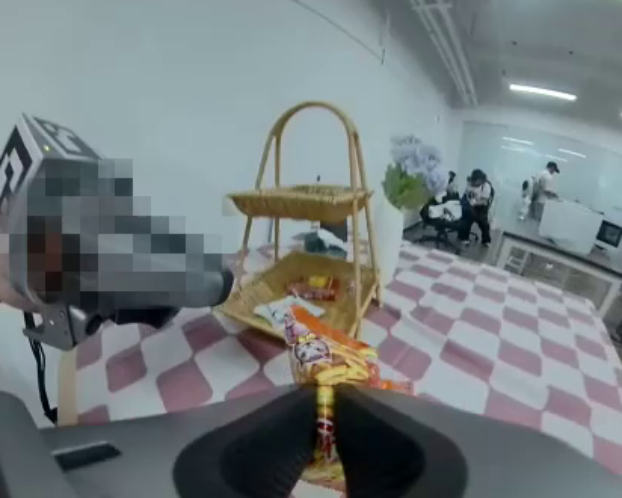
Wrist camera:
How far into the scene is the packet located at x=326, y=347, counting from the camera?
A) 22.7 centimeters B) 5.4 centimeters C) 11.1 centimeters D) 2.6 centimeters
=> C) 11.1 centimeters
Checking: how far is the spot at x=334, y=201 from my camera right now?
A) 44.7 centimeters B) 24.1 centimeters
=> B) 24.1 centimeters
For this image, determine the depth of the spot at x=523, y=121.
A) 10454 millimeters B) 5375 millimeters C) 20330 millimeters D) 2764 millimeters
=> D) 2764 millimeters
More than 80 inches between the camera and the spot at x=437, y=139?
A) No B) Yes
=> B) Yes
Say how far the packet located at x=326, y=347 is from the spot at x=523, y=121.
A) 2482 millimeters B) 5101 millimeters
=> B) 5101 millimeters
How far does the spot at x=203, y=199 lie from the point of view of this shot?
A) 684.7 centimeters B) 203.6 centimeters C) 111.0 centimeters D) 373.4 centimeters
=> C) 111.0 centimeters
